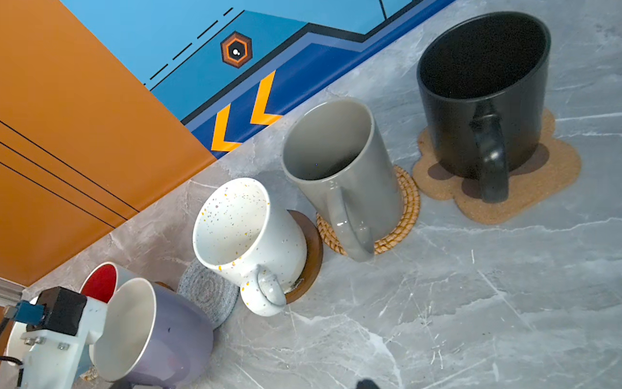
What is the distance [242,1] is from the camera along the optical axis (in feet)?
1.351

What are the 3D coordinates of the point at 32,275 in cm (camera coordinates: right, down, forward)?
(-65.3, 17.8, 64.3)

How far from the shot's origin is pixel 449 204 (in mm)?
335

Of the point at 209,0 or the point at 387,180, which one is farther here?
the point at 209,0

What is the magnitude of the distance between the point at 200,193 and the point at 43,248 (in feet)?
1.350

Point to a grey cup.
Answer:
(342, 167)

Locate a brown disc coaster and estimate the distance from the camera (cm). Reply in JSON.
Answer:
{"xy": [312, 253], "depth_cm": 35.5}

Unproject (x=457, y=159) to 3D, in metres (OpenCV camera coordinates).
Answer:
(0.122, -0.028, 0.315)

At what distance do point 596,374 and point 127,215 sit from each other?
66.1cm

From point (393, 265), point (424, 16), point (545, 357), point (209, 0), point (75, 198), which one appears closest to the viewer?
point (545, 357)

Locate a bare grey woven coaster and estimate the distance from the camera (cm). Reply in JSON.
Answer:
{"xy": [209, 292], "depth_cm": 39.3}

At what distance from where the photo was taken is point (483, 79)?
320 mm

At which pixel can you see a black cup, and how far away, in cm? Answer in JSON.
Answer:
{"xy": [481, 82], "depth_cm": 32.2}

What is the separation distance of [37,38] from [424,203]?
48.9cm

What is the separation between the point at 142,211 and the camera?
23.67 inches

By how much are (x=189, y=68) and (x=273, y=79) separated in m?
0.126

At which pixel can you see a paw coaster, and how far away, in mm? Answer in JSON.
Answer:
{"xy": [546, 167], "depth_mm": 313}

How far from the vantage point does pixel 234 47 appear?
1.464ft

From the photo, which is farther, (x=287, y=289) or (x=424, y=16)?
(x=424, y=16)

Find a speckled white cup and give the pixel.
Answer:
[247, 237]

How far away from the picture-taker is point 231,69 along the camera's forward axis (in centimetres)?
46.6

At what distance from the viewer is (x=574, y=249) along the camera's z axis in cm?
28.0

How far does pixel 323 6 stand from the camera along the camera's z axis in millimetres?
449
